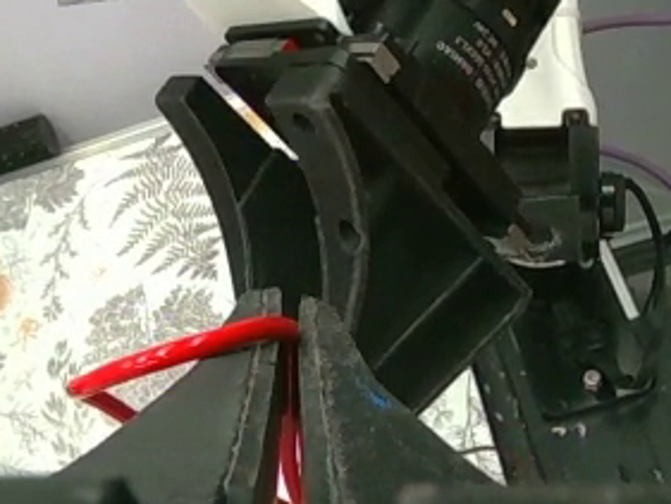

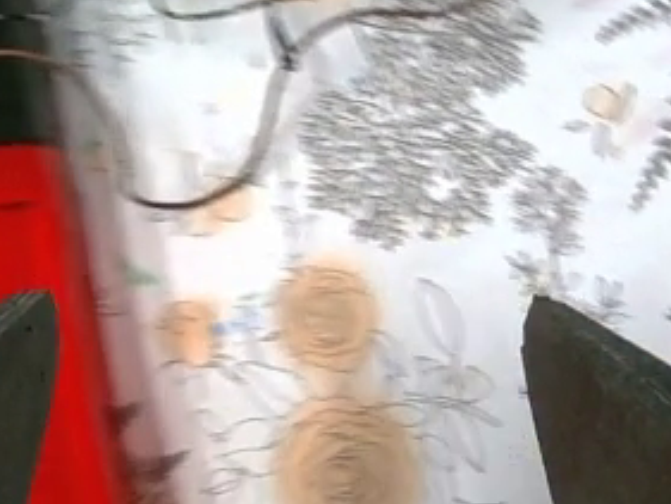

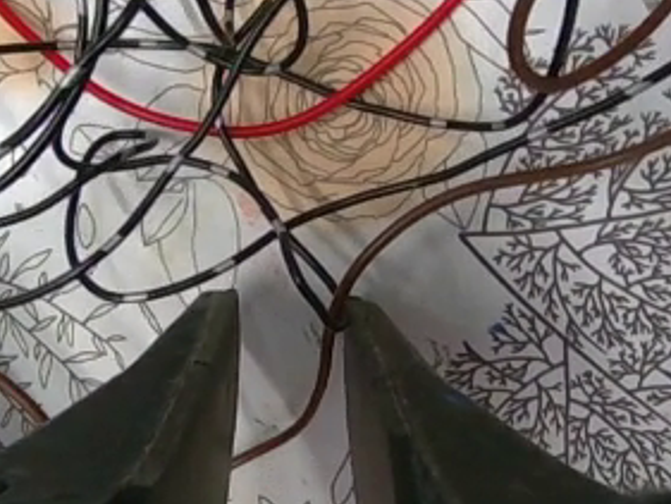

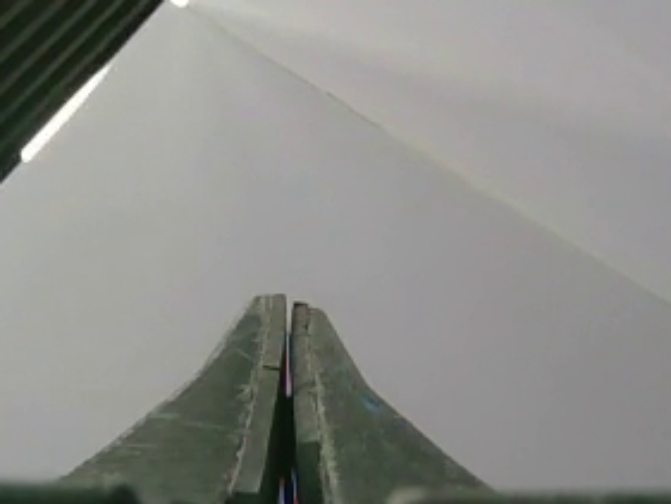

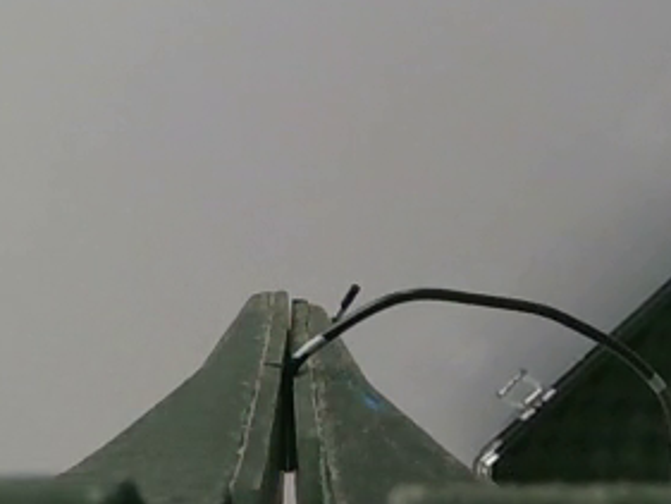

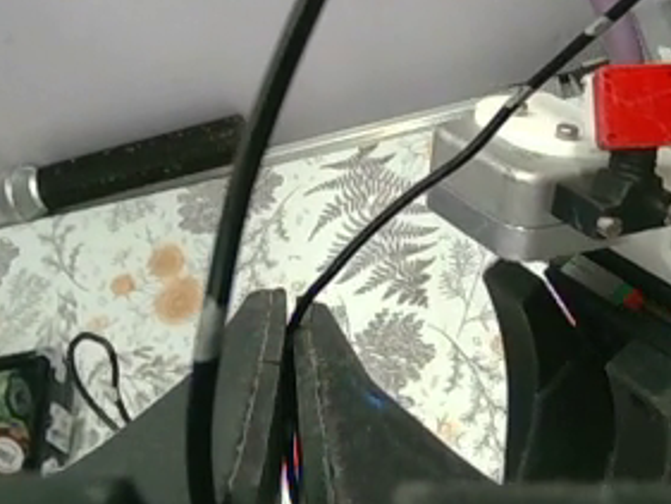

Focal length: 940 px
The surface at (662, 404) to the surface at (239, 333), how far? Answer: around 151 mm
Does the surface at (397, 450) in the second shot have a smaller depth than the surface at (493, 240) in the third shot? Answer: no
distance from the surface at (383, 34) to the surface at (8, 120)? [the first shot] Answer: around 635 mm
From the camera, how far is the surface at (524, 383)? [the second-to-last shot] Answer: around 631 mm
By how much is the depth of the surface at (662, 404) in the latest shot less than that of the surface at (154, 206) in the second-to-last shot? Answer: 322 mm
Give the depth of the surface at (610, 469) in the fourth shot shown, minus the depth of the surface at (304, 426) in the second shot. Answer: 568 mm
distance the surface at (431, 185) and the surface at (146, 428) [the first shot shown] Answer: around 170 mm
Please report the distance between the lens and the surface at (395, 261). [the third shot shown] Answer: around 150 mm
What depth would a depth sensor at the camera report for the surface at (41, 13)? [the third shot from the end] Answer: around 2878 mm
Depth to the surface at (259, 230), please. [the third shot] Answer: around 151 mm
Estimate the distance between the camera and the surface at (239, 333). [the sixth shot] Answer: around 124 mm
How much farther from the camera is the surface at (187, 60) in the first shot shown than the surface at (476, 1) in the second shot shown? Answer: 541 mm
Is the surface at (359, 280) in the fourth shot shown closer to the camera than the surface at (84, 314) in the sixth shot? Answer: no
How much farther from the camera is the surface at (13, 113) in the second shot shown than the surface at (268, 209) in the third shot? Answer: 86 mm
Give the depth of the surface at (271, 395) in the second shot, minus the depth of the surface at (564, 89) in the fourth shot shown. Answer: -481 mm
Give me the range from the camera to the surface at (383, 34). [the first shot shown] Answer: around 239 mm
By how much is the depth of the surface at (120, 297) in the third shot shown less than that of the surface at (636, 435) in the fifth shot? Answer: 457 mm
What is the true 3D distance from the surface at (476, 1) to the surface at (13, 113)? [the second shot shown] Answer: around 124 mm
